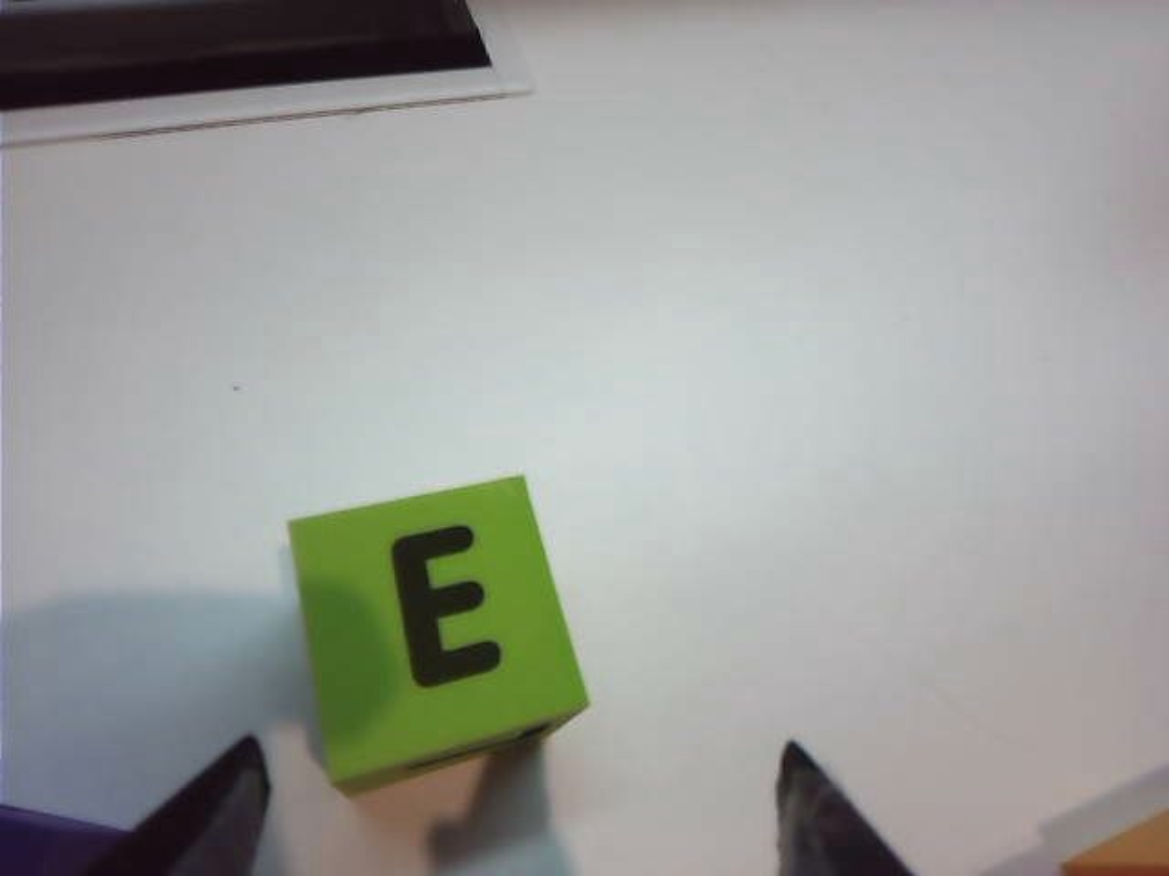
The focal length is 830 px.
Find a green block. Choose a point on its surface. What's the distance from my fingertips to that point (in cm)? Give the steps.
Where the fingertips would meet: pixel (519, 772), depth ≈ 9.5 cm
Green block: pixel (441, 646), depth ≈ 16.1 cm
Ahead = object depth - fingertip depth = 16.1 - 9.5 = 6.6 cm
Right of the fingertips ≈ -2.2 cm
Down from the fingertips ≈ 0.2 cm
Straight-line distance = sqrt(ahead^2 + right^2 + down^2) = sqrt(6.6^2 + (-2.2)^2 + 0.2^2) = 7.0 cm
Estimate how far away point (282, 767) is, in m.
0.191
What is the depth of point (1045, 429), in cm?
28.3
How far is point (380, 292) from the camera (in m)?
0.254
